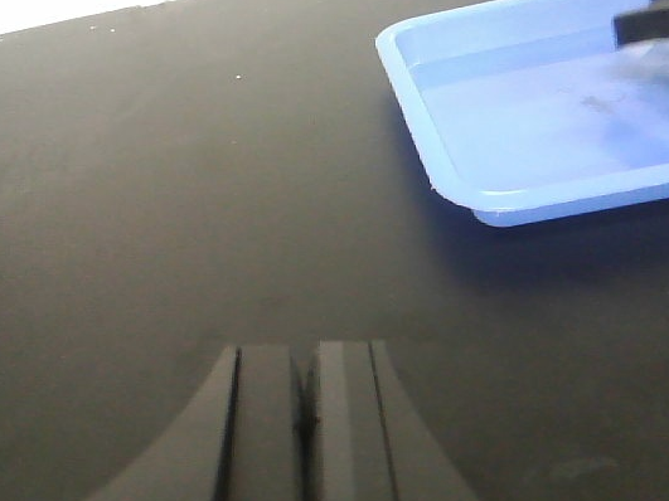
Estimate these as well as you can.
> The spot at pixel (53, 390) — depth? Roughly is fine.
about 29 cm
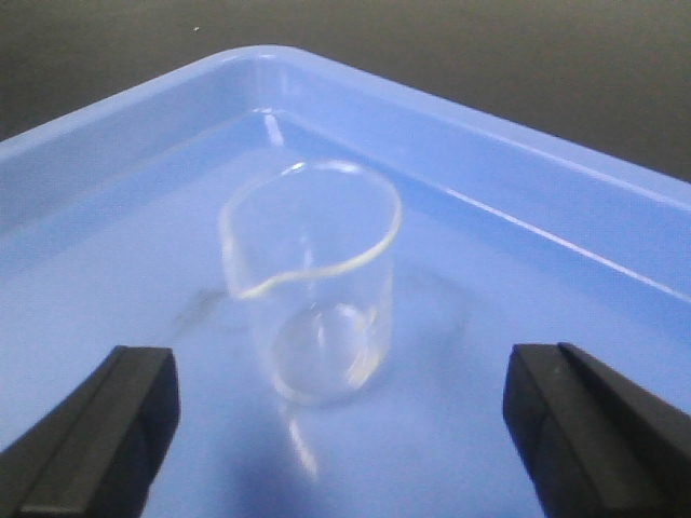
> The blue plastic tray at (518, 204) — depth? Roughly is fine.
about 21 cm
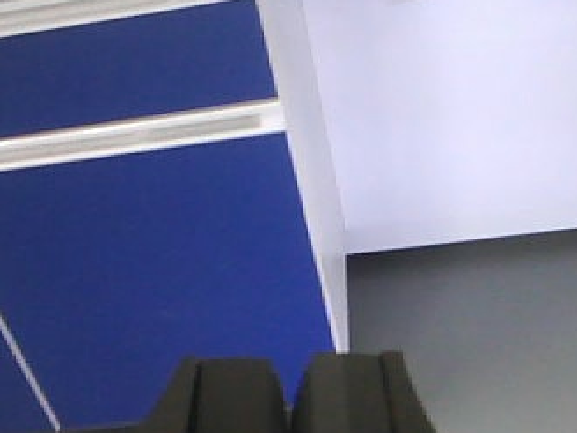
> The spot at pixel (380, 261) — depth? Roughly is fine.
about 144 cm
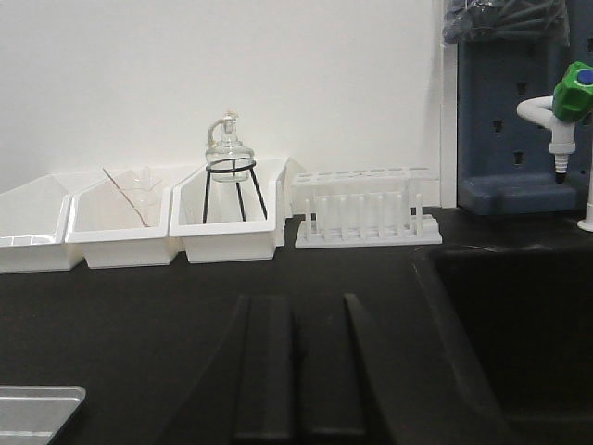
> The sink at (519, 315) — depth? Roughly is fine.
about 64 cm
